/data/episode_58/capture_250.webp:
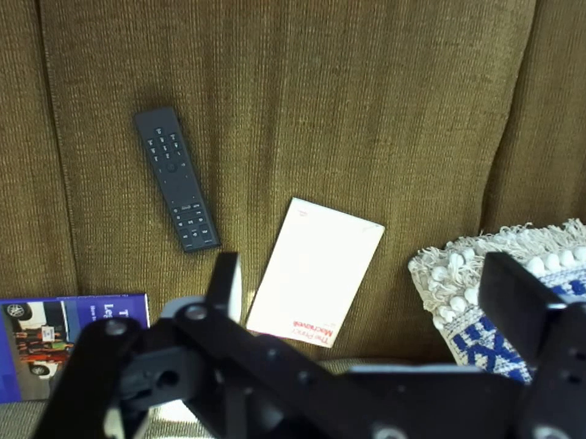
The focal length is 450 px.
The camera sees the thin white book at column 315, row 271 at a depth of 58.2 centimetres.
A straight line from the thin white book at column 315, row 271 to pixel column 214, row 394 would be 48.1 centimetres long.
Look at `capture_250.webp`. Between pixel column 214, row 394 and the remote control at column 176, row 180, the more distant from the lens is the remote control at column 176, row 180.
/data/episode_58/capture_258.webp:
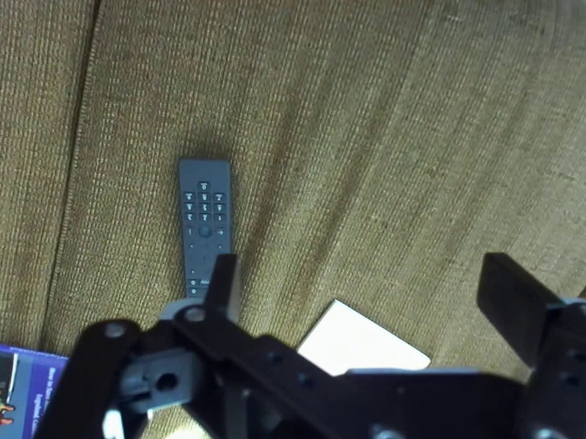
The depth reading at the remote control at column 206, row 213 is 39.4 centimetres.
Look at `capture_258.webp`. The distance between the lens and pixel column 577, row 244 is 46.6 centimetres.
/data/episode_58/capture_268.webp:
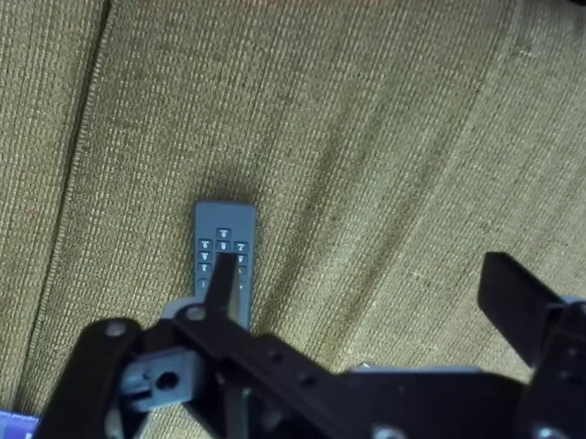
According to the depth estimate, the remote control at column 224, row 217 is 32.3 centimetres from the camera.
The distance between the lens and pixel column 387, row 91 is 32.0 centimetres.
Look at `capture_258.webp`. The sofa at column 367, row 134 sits 39.4 centimetres from the camera.
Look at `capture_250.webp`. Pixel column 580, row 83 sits 55.1 centimetres from the camera.
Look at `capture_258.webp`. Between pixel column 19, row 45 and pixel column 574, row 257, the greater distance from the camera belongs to pixel column 574, row 257.
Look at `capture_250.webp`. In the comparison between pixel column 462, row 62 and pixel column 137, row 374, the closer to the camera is pixel column 137, row 374.
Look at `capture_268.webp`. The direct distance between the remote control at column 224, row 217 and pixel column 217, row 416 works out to 22.7 centimetres.
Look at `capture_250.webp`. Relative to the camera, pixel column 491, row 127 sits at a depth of 56.0 centimetres.
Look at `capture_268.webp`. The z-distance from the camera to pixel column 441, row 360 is 39.9 centimetres.
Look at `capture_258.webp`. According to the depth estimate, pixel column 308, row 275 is 43.3 centimetres from the camera.
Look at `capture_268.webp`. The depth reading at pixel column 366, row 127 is 32.4 centimetres.
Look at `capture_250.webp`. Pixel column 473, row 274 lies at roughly 54.2 centimetres from the camera.
